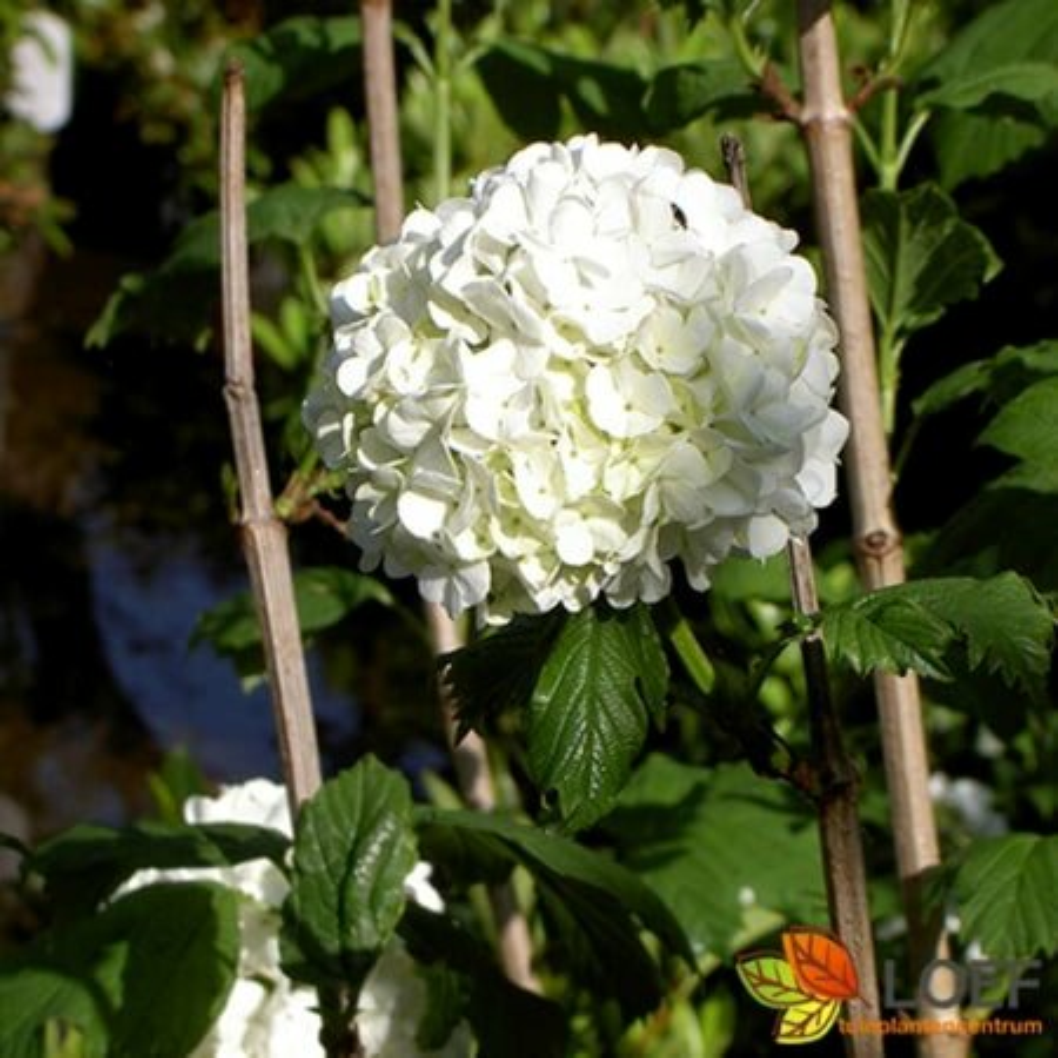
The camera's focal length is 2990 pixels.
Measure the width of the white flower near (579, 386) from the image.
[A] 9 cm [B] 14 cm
A
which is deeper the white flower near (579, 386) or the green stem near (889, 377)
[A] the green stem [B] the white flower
A
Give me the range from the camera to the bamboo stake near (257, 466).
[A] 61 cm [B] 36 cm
A
